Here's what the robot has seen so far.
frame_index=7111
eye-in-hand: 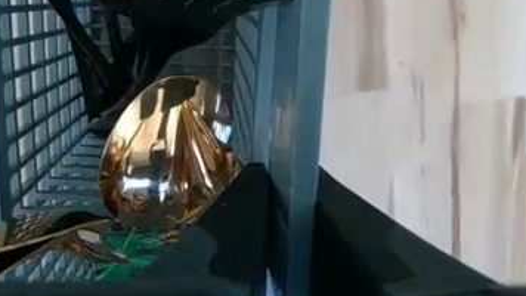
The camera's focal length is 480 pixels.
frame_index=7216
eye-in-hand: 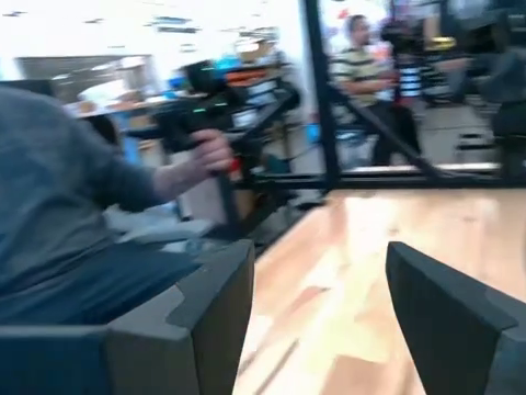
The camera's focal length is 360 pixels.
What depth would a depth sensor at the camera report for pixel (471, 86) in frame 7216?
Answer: 0.484 m
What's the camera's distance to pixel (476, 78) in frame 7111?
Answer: 0.296 m
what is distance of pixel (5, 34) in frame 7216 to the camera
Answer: 3.373 m
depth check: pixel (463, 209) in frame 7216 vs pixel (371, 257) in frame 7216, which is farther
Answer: pixel (463, 209) in frame 7216
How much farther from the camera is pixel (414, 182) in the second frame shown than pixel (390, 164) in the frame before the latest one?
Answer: 0.412 m
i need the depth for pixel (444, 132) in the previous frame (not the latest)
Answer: 0.305 m
